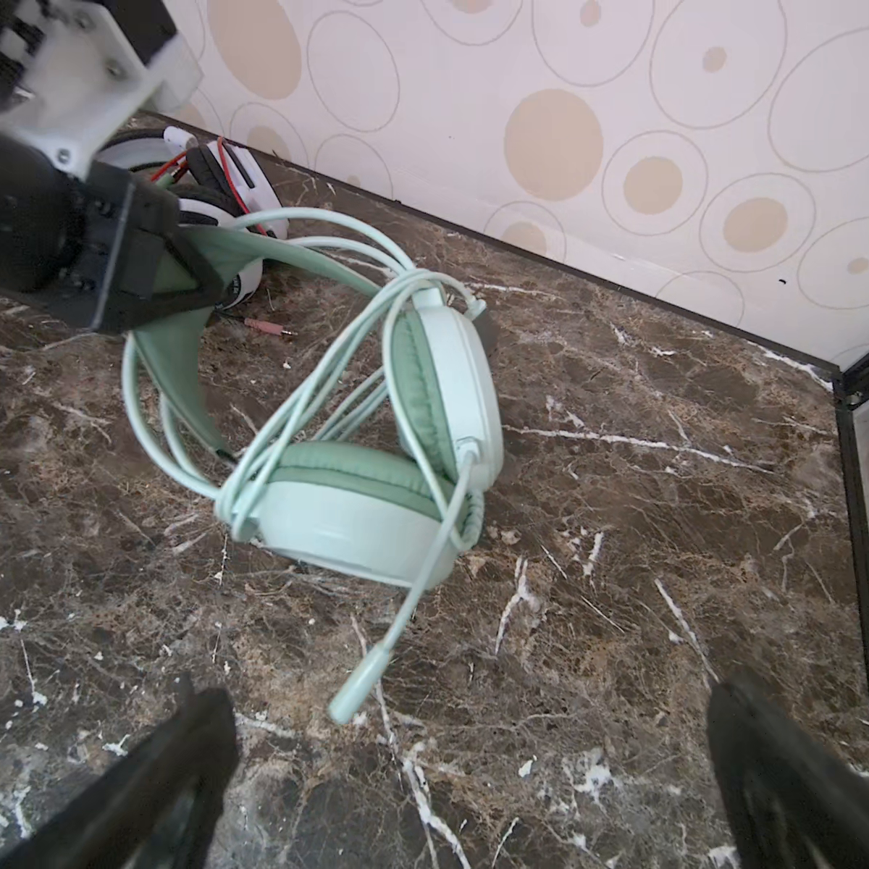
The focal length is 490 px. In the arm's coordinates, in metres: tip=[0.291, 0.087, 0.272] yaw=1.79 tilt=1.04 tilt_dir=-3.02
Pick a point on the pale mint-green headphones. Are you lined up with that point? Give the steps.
Pale mint-green headphones: at (362, 511)
Going straight down, the gripper lands at: (407, 742)
Gap right in the image ≈ -0.031 m
Gap up in the image ≈ 0.076 m
Image right, in the arm's axes = (cos(yaw), sin(yaw)) = (cos(1.79), sin(1.79)) = (-0.217, 0.976)
Image up, in the arm's axes = (-sin(yaw), cos(yaw)) = (-0.976, -0.217)
Move = gap right × image right + gap up × image up = -0.031 × (-0.217, 0.976) + 0.076 × (-0.976, -0.217) = (-0.067, -0.047) m
Goal = tip + move = (0.291, 0.087) + (-0.067, -0.047) = (0.224, 0.040) m
Length of the move = √((-0.067)² + (-0.047)²) = 0.082 m
Lined up (within 0.02 m)? 0.082 ≥ 0.02, so no
